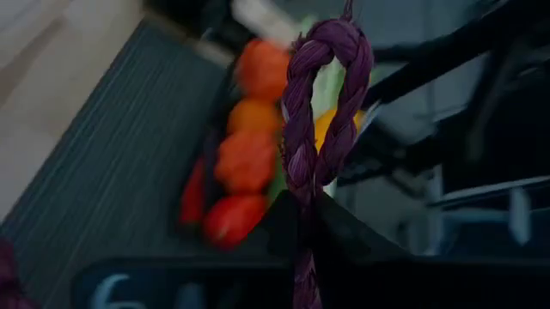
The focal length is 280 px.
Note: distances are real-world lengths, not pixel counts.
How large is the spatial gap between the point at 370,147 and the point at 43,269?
58.9 cm

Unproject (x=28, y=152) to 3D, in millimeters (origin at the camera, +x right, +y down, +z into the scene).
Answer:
(-269, -5, 299)

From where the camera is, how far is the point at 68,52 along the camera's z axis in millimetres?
351

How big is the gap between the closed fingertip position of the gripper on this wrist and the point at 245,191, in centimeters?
20.6

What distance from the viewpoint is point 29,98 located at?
314mm

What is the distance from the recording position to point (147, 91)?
1.291 ft

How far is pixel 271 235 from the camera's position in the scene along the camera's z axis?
0.069 metres

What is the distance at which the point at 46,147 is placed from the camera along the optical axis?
309mm

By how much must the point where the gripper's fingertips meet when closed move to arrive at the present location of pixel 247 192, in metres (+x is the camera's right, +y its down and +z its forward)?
(-0.042, 0.020, 0.200)

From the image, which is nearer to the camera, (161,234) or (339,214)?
(339,214)

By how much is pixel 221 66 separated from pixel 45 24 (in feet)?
0.770

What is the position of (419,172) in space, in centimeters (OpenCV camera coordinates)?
(36.7, 4.1, 70.9)

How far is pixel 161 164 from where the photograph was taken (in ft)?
1.229

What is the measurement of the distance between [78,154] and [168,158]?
4.00 inches

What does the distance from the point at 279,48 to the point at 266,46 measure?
1.9 centimetres

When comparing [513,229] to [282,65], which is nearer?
[282,65]

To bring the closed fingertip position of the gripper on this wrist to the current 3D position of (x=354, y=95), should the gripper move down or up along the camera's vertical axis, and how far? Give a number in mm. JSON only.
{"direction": "up", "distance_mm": 39}

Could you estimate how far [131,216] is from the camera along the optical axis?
1.100 feet

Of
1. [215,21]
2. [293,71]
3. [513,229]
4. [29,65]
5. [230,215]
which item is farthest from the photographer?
[513,229]

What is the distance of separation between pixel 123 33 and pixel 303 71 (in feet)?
1.356

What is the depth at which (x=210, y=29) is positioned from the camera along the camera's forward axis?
18.26 inches

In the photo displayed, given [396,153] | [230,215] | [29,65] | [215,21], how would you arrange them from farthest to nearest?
[396,153]
[215,21]
[29,65]
[230,215]

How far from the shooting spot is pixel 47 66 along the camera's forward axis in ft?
1.093

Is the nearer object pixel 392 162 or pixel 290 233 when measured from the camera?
pixel 290 233

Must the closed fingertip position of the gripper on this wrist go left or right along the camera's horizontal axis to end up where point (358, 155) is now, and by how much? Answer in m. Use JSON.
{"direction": "right", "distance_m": 0.182}

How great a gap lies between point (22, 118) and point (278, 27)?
1.526 ft

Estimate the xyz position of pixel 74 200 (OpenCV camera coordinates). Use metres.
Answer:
(-0.227, 0.049, 0.309)
